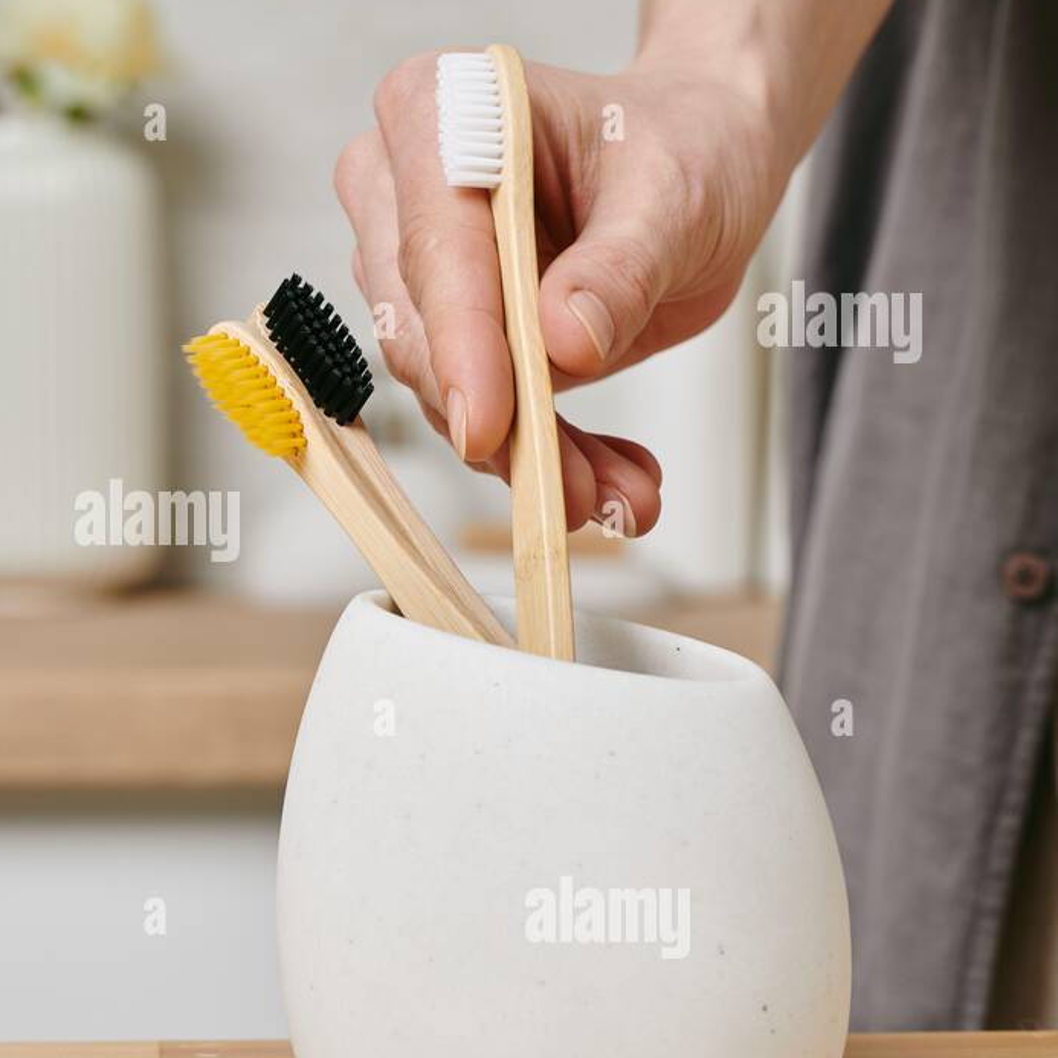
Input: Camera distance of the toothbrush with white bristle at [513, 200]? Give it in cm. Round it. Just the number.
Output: 62
